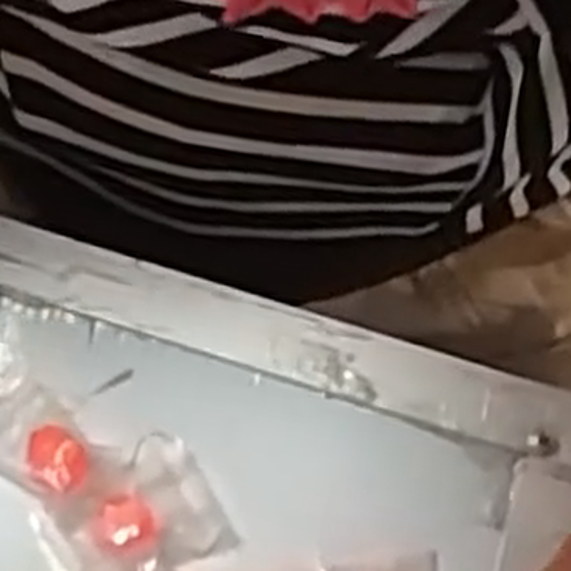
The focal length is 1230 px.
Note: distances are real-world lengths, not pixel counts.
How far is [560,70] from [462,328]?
128mm

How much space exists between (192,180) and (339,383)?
0.104 metres

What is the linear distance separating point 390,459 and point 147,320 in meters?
0.094

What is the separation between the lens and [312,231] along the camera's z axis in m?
0.476

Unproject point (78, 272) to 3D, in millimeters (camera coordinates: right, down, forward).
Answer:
(-70, -5, 418)

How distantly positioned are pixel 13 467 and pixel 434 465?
0.453 ft

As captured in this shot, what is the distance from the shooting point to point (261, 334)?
41.7 cm

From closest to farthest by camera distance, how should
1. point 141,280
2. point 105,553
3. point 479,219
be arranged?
point 105,553 < point 141,280 < point 479,219

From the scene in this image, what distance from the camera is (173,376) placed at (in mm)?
410

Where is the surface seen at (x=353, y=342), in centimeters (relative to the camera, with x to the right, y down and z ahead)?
(2.3, 1.9, 41.5)

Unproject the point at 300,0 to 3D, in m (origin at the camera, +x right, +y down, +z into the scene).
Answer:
(0.004, -0.074, 0.335)

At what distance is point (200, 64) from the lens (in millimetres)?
389

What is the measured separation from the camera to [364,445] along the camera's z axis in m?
0.408

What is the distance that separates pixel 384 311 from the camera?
530 mm

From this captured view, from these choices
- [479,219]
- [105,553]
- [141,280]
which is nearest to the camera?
[105,553]

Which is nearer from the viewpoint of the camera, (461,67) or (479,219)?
(461,67)

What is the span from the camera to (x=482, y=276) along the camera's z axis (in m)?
0.534

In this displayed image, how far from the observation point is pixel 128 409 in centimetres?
40.6

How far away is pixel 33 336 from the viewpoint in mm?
409

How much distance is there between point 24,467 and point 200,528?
0.060m

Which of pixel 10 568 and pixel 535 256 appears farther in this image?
pixel 535 256

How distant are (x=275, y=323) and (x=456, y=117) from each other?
0.092 metres

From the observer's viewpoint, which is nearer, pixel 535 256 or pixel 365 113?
pixel 365 113
